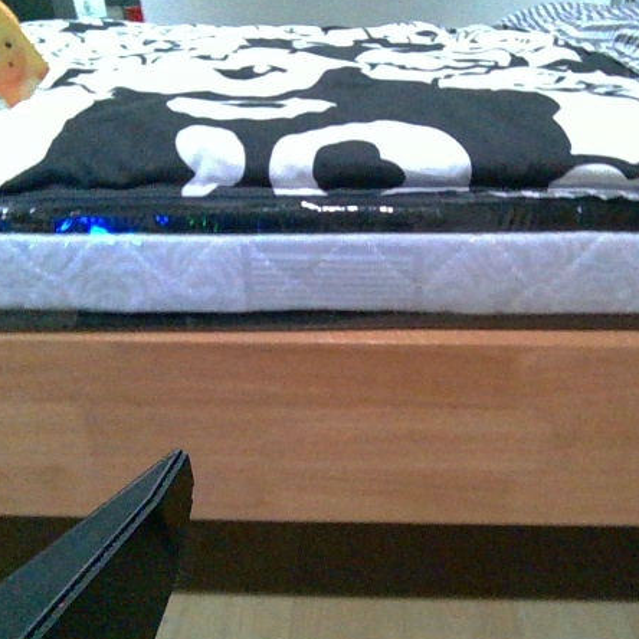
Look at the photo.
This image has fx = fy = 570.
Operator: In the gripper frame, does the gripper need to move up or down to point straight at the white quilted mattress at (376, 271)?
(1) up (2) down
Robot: 2
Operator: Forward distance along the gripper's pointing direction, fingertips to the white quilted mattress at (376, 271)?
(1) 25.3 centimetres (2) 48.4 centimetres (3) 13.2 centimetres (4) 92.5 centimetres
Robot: 1
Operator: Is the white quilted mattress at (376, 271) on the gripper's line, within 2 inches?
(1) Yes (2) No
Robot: 2
